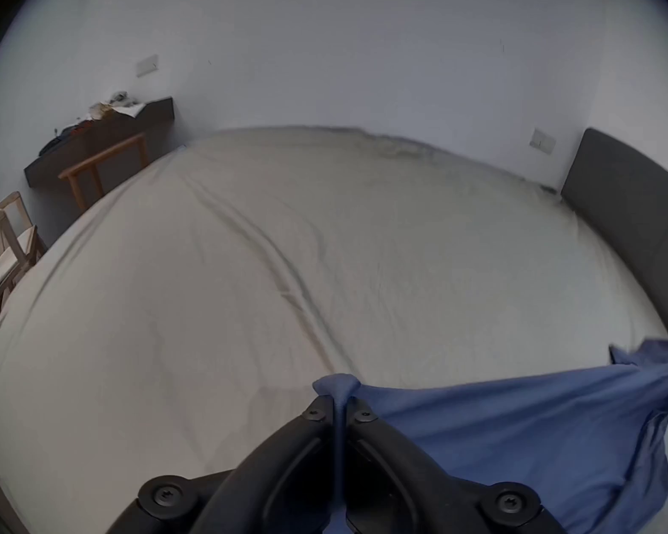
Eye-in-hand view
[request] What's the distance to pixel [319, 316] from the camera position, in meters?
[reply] Approx. 0.264 meters.
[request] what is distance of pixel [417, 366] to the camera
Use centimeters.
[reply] Approx. 22.5 centimeters.
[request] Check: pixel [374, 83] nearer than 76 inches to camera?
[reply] Yes.
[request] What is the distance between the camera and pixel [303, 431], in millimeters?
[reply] Approx. 73 millimeters.
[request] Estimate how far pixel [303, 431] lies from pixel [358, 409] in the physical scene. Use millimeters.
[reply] Approx. 26 millimeters.
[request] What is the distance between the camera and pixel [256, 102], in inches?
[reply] Approx. 39.7 inches.
